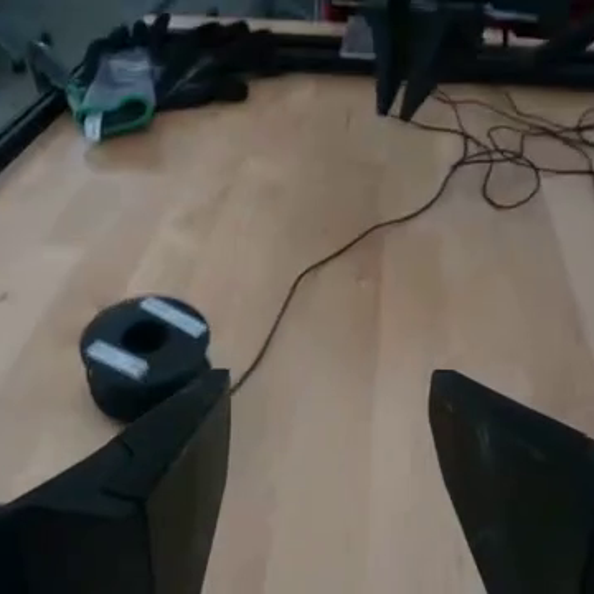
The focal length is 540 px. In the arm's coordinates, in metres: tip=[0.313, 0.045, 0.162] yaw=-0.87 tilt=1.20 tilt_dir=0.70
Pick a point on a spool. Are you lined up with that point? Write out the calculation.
Spool: at (144, 339)
Going straight down, the gripper lands: below the image
Offset right in the image ≈ -0.088 m
Offset up in the image ≈ 0.137 m
Image right, in the arm's axes = (cos(yaw), sin(yaw)) = (cos(-0.87), sin(-0.87)) = (0.645, -0.764)
Image up, in the arm's axes = (-sin(yaw), cos(yaw)) = (0.764, 0.645)
Move = offset right * image right + offset up * image up = -0.088 * (0.645, -0.764) + 0.137 * (0.764, 0.645) = (0.048, 0.156) m
New position = tip + move = (0.313, 0.045) + (0.048, 0.156) = (0.361, 0.201) m
Distance to move = sqrt(0.048^2 + 0.156^2) = 0.163 m
Lined up (within 0.02 m)? 0.163 >= 0.02, so no
